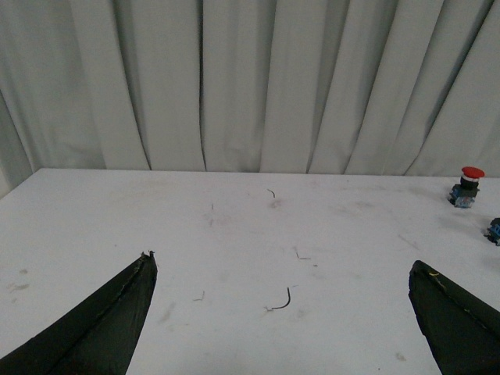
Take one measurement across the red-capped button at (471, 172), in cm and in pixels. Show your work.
True span: about 3.6 cm
Edges: (463, 172), (483, 172)
Span in the image = 483 - 463 = 20 px
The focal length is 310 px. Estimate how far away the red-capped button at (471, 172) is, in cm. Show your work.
Distance from the camera = focal length * true span / span in the image = 310 * 3.6 / 20 = 55.8 cm
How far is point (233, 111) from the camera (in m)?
0.611
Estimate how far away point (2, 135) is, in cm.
60.1
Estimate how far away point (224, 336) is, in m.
0.359
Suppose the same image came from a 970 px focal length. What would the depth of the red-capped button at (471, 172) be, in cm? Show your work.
Distance from the camera = focal length * true span / span in the image = 970 * 3.6 / 20 = 174.6 cm
